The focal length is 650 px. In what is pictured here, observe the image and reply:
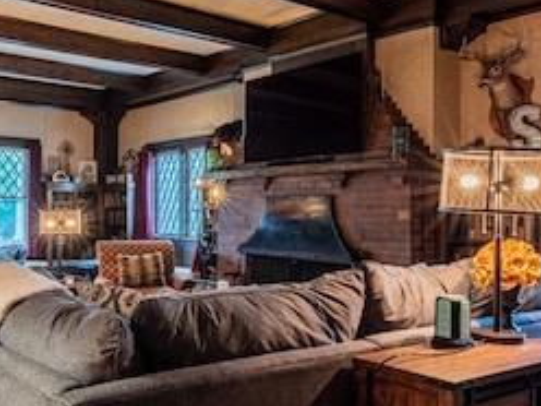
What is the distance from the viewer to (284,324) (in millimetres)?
1953

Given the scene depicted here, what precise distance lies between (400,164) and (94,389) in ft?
12.3

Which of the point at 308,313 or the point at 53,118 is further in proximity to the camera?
the point at 53,118

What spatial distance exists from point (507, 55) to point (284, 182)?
2065mm

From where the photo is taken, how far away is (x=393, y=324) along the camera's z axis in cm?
236

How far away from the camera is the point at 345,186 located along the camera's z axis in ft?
17.7

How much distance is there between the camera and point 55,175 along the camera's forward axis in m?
8.46

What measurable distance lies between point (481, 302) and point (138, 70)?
19.1ft

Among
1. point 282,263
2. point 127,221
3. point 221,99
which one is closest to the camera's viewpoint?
point 282,263

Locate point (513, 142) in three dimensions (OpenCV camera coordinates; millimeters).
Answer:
(1682, -420, 4818)

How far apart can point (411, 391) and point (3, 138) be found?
755 cm

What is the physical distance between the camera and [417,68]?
16.7 ft

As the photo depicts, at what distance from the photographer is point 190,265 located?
7713 millimetres

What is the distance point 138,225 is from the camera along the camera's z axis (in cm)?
841

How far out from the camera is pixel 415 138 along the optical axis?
16.7ft

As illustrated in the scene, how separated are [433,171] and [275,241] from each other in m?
1.53

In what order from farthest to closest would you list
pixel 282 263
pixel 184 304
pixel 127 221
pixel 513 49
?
1. pixel 127 221
2. pixel 282 263
3. pixel 513 49
4. pixel 184 304

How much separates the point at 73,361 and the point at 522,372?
122cm

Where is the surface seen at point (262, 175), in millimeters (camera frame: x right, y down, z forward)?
(-101, -252, 6090)

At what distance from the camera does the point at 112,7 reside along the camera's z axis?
4856mm

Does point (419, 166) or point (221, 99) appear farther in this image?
point (221, 99)

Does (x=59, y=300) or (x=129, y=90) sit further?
(x=129, y=90)

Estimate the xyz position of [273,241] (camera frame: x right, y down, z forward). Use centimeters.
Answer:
(0, 35, 582)
